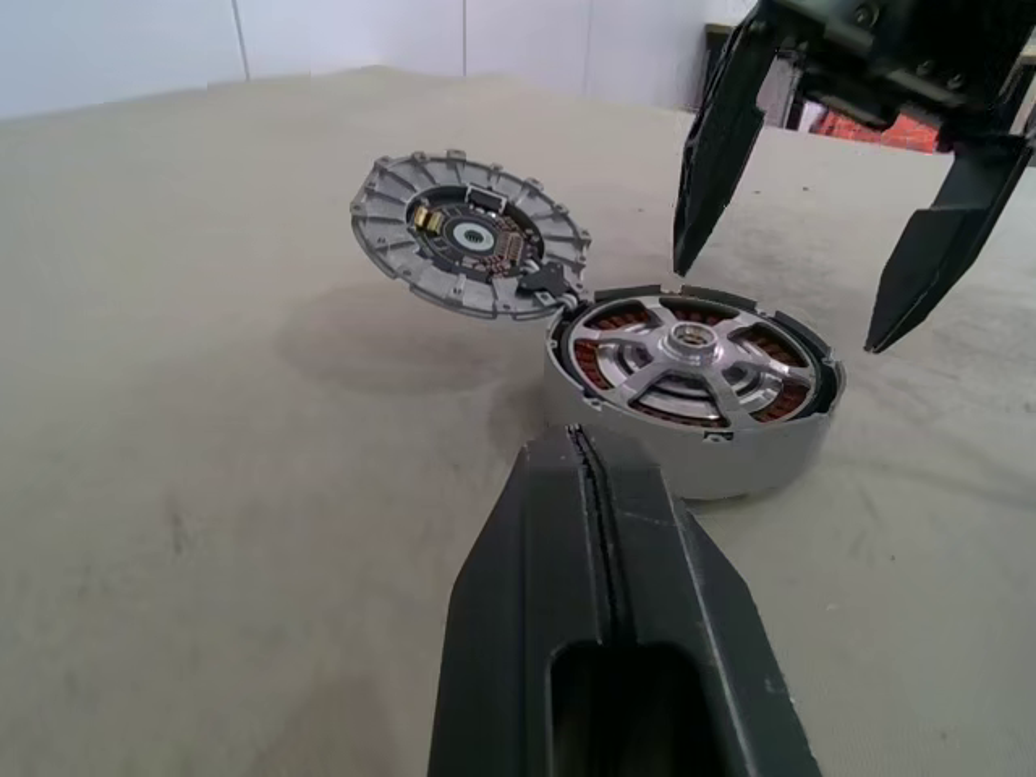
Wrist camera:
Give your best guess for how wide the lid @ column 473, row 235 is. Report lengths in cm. I'd estimate 8.2 cm.
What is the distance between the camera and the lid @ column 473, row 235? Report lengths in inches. The lid @ column 473, row 235 sits about 9.0 in away.
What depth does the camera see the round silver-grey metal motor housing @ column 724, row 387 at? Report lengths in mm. I'd say 186 mm.
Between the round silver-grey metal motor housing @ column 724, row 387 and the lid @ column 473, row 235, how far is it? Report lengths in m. My estimate is 0.103 m.
